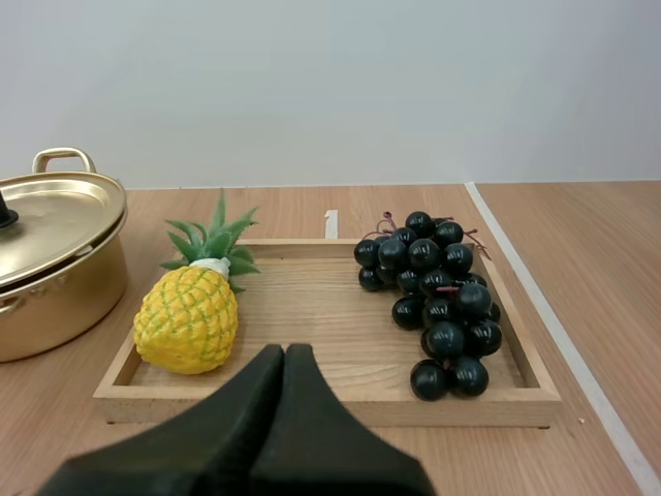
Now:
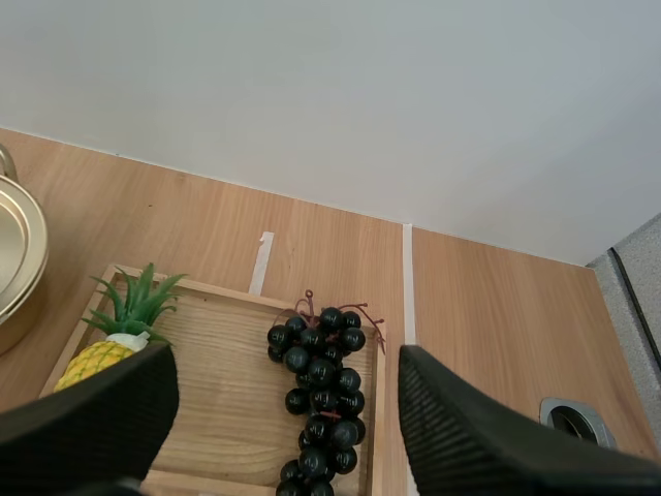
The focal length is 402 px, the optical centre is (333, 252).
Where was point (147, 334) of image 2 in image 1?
[227, 261]
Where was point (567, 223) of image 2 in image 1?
[638, 126]
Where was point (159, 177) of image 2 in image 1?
[220, 194]
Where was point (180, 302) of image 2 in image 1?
[256, 263]
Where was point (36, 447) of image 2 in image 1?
on the gripper
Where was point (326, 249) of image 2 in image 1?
[393, 212]
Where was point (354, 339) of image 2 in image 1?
[450, 230]
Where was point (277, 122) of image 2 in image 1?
[316, 102]
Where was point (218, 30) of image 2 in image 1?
[251, 25]
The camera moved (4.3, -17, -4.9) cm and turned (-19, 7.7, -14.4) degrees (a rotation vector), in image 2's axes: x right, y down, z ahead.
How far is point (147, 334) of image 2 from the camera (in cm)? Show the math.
In image 1: (227, 261)
Lens distortion: small
With the camera's turn undone = (227, 261) rotated by (19, -7.7, 14.4) degrees = (177, 84)
Disparity in y = 84 − 334 = -250 px
Pixels from centre = 84 − 252 = -168 px
Depth = (focal length × move down − pixels from centre × move ahead) ÷ disparity = (402 × (-17) − (-168) × (-4.9)) ÷ (-250) = (-6834 − 823.2) ÷ (-250) = -7657.2 ÷ (-250) = 30.6 cm
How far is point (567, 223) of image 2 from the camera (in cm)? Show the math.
In image 1: (638, 126)
Lens distortion: small
With the camera's turn undone = (638, 126) rotated by (19, -7.7, 14.4) degrees = (632, 63)
Disparity in y = 63 − 223 = -160 px
Pixels from centre = 63 − 252 = -189 px
Depth = (focal length × move down − pixels from centre × move ahead) ÷ disparity = (402 × (-17) − (-189) × (-4.9)) ÷ (-160) = (-6834 − 926.1) ÷ (-160) = -7760.1 ÷ (-160) = 48.5 cm
